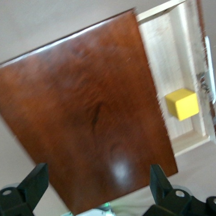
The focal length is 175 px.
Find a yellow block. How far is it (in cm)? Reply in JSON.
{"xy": [182, 104], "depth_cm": 36.9}
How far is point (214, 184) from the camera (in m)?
0.732
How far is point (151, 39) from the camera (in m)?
0.356
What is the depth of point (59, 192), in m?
0.354
